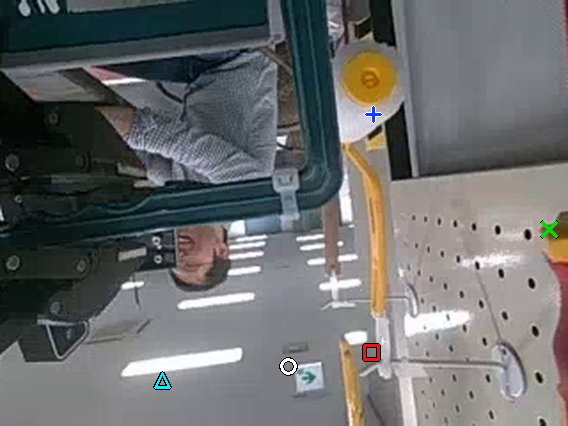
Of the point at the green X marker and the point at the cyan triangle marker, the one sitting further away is the point at the cyan triangle marker.
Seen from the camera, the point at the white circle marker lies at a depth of 3.35 m.
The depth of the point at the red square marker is 3.11 m.
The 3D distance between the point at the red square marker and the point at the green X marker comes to 3.31 m.
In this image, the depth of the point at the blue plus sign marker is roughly 0.20 m.
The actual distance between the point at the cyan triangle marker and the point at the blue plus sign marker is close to 3.68 m.
